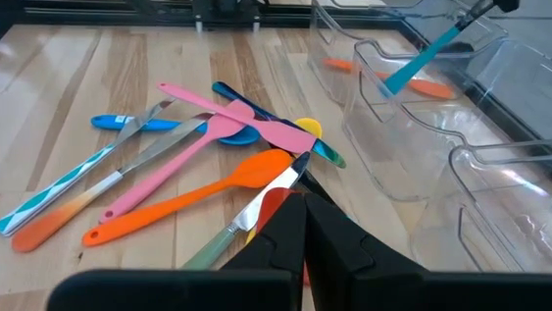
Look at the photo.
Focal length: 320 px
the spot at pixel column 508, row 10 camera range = 285 mm
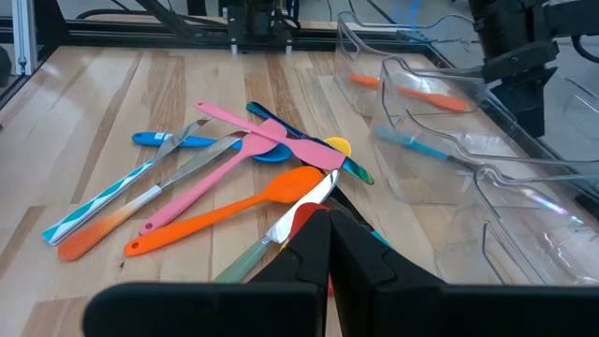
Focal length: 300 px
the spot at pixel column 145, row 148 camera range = 373 mm
